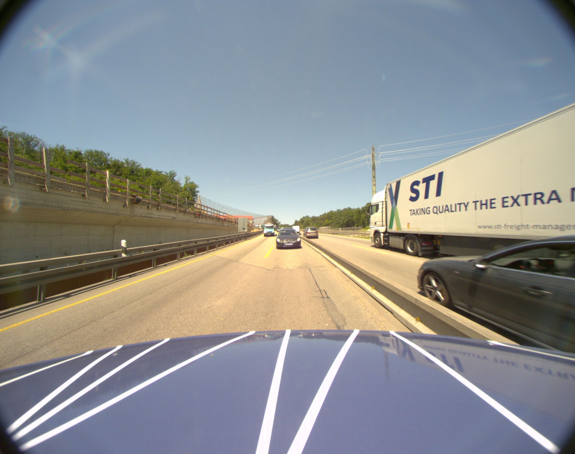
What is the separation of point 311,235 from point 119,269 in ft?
66.1

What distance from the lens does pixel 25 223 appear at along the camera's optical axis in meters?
8.15

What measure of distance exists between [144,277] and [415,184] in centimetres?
1192

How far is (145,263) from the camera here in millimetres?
7815

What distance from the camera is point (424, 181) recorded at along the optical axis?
339 inches

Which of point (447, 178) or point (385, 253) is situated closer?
point (447, 178)

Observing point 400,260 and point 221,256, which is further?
point 221,256

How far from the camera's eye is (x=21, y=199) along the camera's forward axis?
7.34 metres

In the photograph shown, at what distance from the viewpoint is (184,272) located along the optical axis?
8096 mm

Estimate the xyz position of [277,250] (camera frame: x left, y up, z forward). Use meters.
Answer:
(0.80, -1.55, 14.86)

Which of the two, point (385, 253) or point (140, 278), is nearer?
point (140, 278)

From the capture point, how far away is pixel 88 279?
554 centimetres

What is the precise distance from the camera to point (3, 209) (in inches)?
271

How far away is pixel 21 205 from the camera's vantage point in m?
7.34

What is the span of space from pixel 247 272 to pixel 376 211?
9423 millimetres

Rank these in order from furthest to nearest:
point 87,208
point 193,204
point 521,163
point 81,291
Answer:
point 193,204
point 87,208
point 81,291
point 521,163

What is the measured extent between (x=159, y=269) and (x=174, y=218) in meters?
10.3

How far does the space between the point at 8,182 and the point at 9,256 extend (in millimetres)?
3021

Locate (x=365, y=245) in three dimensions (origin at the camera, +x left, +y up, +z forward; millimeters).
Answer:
(-6651, -1370, 17582)

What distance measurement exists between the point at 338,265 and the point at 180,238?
1872 cm

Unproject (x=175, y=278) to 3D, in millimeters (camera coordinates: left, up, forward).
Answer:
(3956, -1734, 7050)

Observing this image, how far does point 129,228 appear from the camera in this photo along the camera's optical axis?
13788 mm

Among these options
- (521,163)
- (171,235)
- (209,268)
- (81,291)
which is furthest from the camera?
(171,235)
